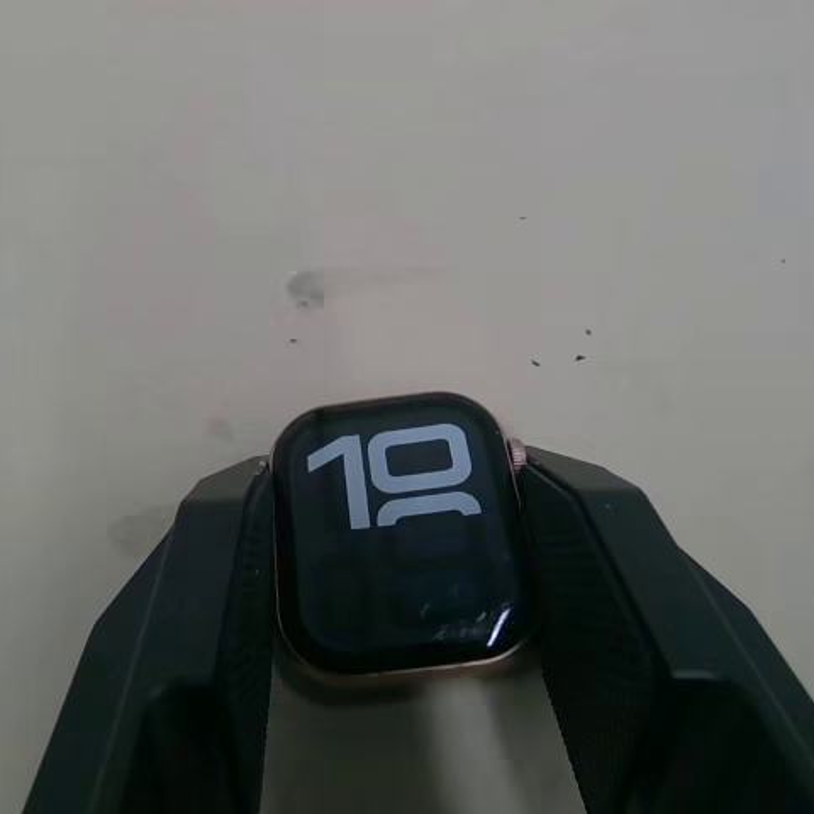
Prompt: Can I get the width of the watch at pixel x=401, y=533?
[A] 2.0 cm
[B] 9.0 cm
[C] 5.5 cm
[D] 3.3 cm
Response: [D] 3.3 cm

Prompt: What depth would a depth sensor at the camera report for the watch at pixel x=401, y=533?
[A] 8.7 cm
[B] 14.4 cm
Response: [A] 8.7 cm

